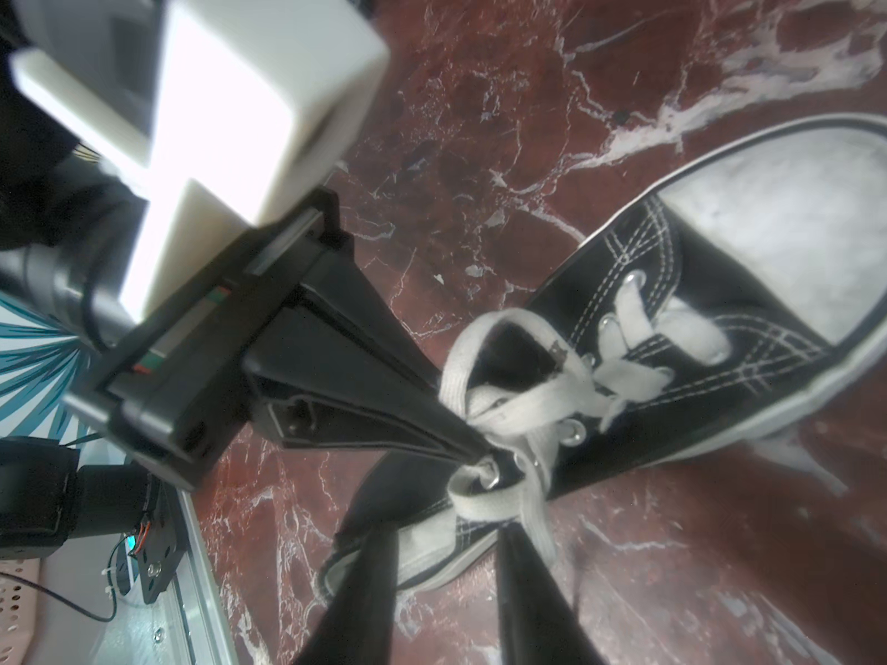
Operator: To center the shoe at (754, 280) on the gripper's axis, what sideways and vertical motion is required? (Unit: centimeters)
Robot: right: 9.0 cm; up: 5.0 cm
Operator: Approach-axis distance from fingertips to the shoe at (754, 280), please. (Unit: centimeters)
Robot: 4.2 cm
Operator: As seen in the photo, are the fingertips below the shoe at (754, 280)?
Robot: yes
